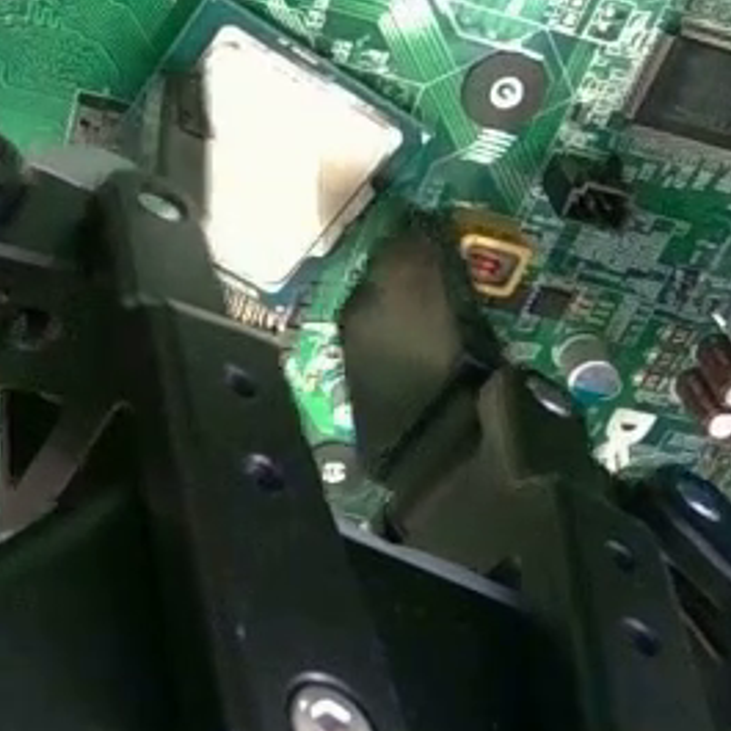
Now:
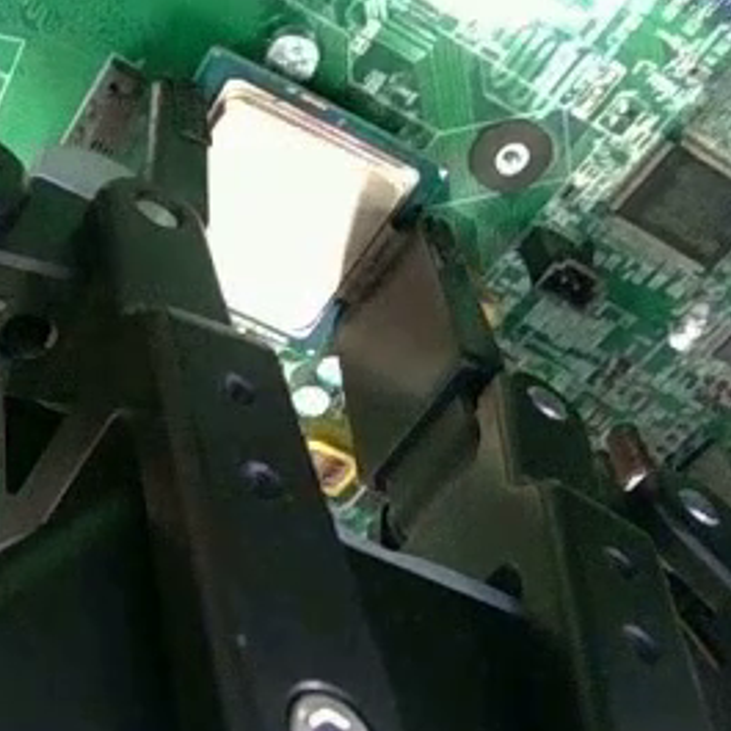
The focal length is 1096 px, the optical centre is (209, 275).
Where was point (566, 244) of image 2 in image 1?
[590, 165]
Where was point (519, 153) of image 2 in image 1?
[513, 84]
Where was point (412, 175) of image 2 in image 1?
[399, 138]
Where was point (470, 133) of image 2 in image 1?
[456, 78]
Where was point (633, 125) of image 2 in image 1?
[625, 27]
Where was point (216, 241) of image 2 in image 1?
[220, 247]
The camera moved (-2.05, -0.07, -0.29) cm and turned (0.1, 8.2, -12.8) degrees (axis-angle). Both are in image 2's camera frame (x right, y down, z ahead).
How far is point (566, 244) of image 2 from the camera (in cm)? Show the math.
Match in image 1: (590, 165)
Lens distortion: small
Corrected for the turn = (590, 165) rotated by (-0.1, -8.2, 12.8) degrees = (436, 238)
Shift in x = 436 - 566 = -130 px
Pixels from centre = 436 - 209 = 227 px
Depth = (focal length × move right - pixels from centre × move ahead) / shift = (1096 × (-2.05) - 227 × (-0.29)) / (-130) = (-2246.8 - (-65.83)) / (-130) = -2180.97 / (-130) = 16.8 cm
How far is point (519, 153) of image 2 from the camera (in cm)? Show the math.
Match in image 1: (513, 84)
Lens distortion: small
Corrected for the turn = (513, 84) rotated by (-0.1, -8.2, 12.8) degrees = (384, 145)
Shift in x = 384 - 519 = -135 px
Pixels from centre = 384 - 209 = 175 px
Depth = (focal length × move right - pixels from centre × move ahead) / shift = (1096 × (-2.05) - 175 × (-0.29)) / (-135) = (-2246.8 - (-50.75)) / (-135) = -2196.05 / (-135) = 16.3 cm
